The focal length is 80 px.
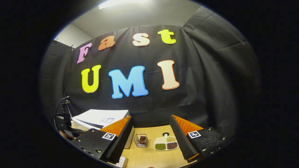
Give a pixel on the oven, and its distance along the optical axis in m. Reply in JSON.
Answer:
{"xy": [102, 116], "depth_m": 0.397}

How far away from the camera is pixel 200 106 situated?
597 millimetres

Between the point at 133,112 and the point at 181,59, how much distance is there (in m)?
0.75

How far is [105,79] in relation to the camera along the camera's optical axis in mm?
624

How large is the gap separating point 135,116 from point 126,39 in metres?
0.91

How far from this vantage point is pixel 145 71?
656 mm

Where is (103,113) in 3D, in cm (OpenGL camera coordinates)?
(-36.0, -24.4, -45.1)

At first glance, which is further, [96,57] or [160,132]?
[96,57]

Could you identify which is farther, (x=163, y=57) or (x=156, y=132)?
(x=163, y=57)

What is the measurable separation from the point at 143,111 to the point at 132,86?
279mm

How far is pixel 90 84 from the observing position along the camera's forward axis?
1.940ft

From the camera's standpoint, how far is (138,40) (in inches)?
25.51

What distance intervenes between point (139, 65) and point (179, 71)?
38.0cm

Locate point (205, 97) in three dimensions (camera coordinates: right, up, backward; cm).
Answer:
(54.4, -13.5, -57.7)

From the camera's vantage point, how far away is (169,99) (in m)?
0.65

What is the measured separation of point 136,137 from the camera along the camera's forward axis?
383 millimetres

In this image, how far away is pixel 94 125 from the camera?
262 millimetres
